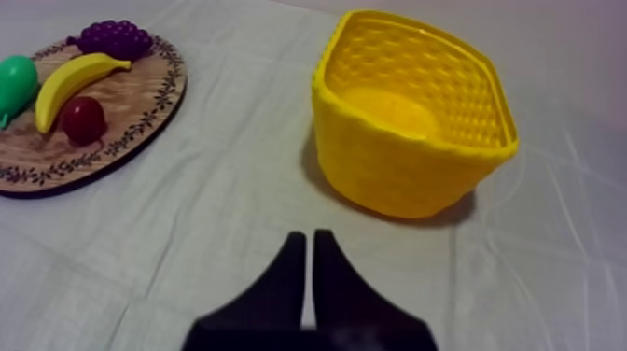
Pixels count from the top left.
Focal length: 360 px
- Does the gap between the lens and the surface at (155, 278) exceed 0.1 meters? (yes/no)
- Yes.
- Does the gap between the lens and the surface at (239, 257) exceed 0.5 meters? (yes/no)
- No.
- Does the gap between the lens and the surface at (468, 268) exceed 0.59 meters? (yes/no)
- No.
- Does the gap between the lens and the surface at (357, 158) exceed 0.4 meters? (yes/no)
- No.
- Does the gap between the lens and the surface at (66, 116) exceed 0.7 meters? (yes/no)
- No.
